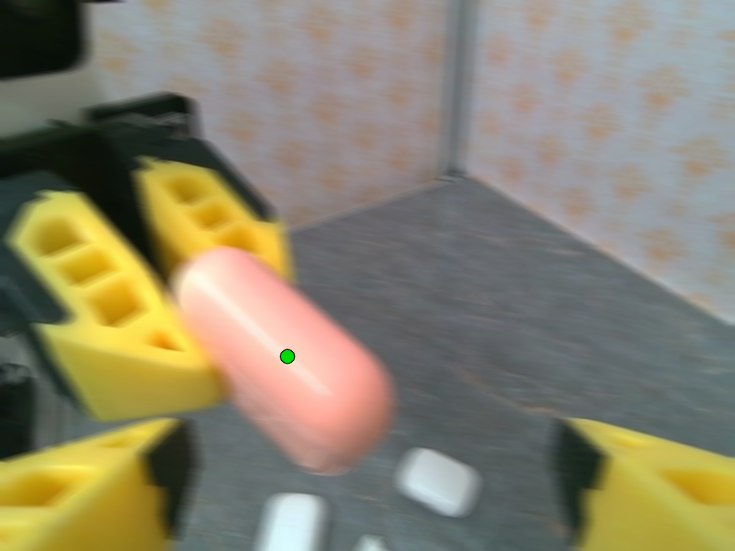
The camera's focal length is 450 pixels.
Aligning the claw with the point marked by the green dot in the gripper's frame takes 2 cm left and 2 cm up.
